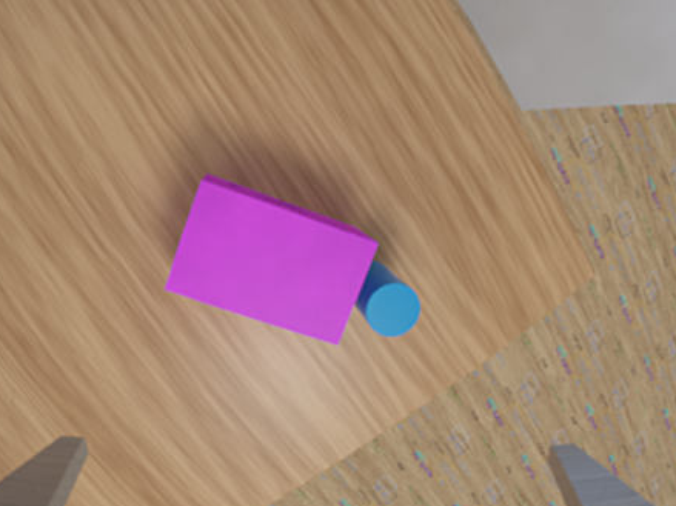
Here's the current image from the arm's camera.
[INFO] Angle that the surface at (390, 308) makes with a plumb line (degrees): 90 degrees
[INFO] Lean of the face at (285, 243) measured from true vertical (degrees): 90 degrees
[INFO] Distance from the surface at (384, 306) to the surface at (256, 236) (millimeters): 82 mm
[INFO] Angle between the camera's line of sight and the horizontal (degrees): 75 degrees
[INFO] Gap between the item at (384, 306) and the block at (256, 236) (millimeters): 5 mm
